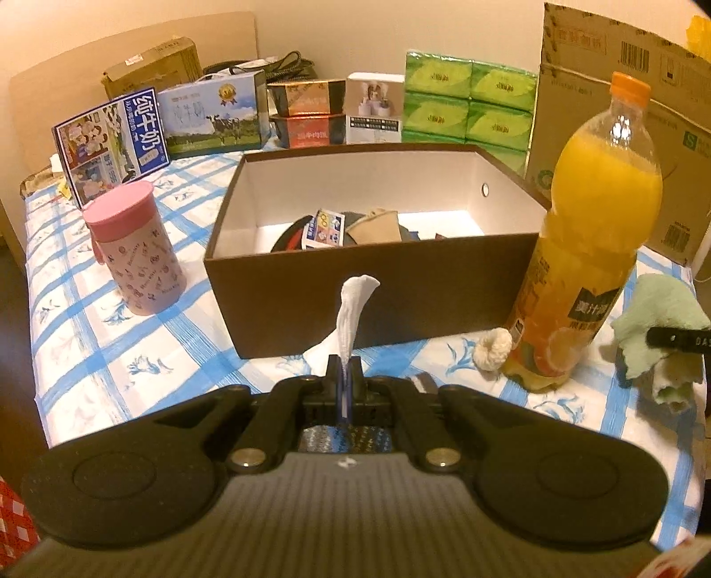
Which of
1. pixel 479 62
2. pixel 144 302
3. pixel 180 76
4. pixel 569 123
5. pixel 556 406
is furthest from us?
pixel 180 76

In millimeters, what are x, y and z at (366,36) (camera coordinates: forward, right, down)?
(1113, 86, -1025)

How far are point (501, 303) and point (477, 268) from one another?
0.210 ft

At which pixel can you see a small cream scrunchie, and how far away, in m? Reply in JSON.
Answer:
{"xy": [493, 349], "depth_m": 0.263}

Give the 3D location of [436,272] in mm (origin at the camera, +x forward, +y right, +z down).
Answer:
(256, 71, -7)

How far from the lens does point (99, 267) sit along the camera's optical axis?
0.411 m

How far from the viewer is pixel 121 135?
1.991 ft

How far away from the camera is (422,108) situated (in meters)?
0.581

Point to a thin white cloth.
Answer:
(353, 307)

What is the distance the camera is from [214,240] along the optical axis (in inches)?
10.09

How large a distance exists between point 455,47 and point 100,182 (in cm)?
120.7

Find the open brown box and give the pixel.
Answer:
(378, 285)

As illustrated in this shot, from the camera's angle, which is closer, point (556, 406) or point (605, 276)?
point (605, 276)

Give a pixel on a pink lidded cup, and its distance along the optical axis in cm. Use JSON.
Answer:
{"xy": [133, 249], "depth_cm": 29.6}

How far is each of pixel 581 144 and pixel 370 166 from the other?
31.2 centimetres

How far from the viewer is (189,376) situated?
0.281m

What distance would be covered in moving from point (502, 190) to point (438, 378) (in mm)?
267

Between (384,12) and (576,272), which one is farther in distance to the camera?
(384,12)

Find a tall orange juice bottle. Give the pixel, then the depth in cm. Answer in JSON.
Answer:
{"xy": [587, 249], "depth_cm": 17.8}

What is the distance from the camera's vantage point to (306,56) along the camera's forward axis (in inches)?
53.27

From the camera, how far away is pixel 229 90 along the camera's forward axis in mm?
680

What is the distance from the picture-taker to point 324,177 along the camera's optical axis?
44.2 centimetres
